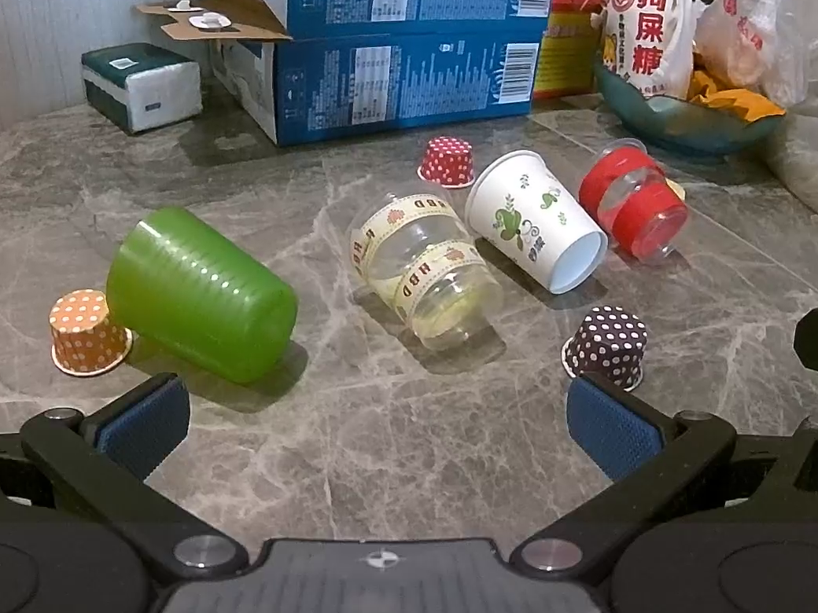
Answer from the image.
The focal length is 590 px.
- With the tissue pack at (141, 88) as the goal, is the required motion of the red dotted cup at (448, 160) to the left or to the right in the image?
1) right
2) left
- 2
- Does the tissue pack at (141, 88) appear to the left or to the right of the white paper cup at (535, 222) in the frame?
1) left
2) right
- 1
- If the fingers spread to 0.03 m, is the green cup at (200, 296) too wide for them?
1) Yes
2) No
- 1
